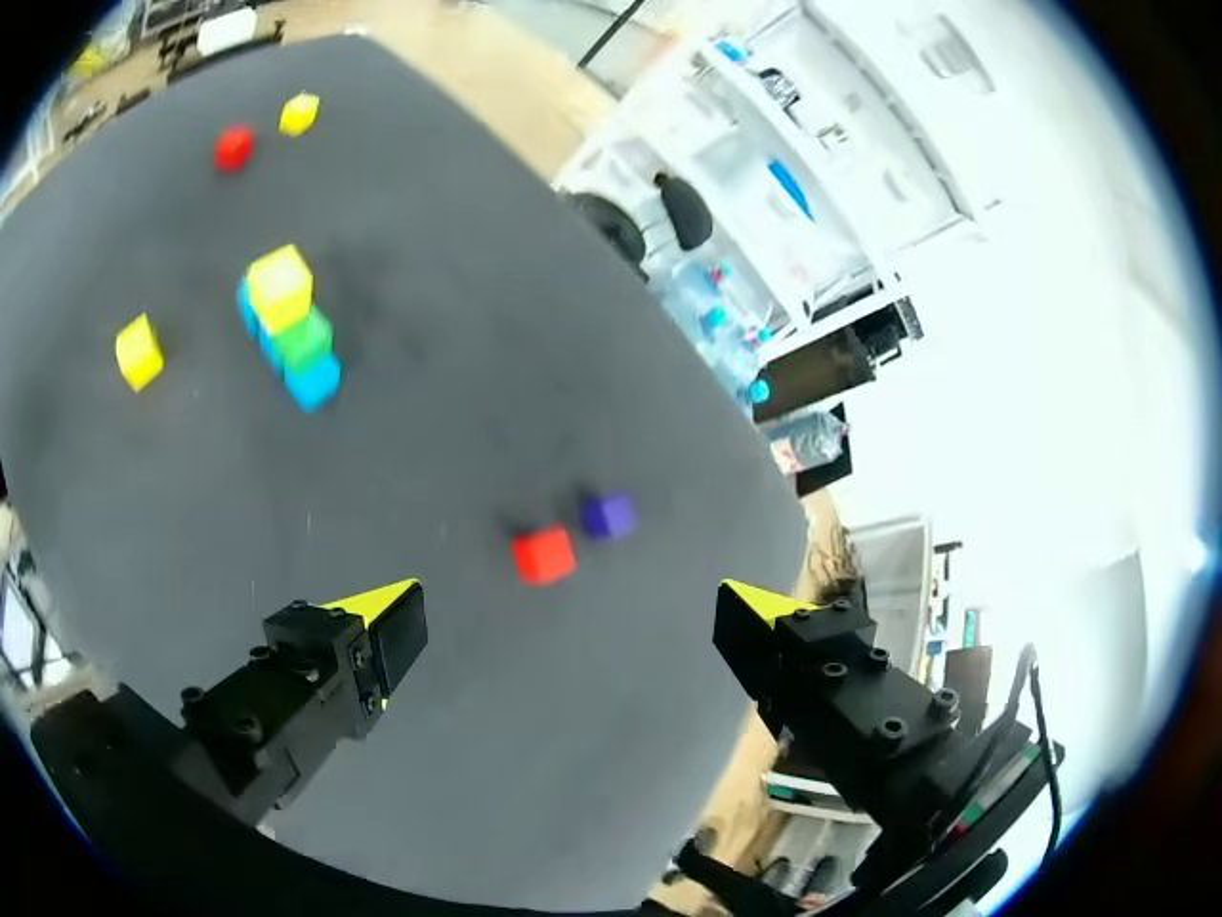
Cropping slivers off the image's lower edge, which object is lost sooner, the purple cube @ column 608, row 516 or the green cube @ column 298, row 344?

the purple cube

If x-coordinates increased from the right edge toward the left edge, would the purple cube @ column 608, row 516 have a higher x-coordinate than the green cube @ column 298, row 344?

no

If the yellow cube @ column 277, row 277 were in the middle of the frame, which direction, right or left, would the camera turn to put the purple cube @ column 608, row 516 there instead?

right

Which sits closer to the frame's right border: the yellow cube @ column 277, row 277 or the red cube @ column 545, row 558?

the red cube

A robot reported the yellow cube @ column 277, row 277 as the less distant object compared with the red cube @ column 545, row 558. Was that report accurate?

yes

First claim: the red cube @ column 545, row 558 is closer to the camera than the yellow cube @ column 277, row 277. Second claim: the yellow cube @ column 277, row 277 is closer to the camera than the red cube @ column 545, row 558. Which should be rejected, the first claim or the second claim?

the first claim

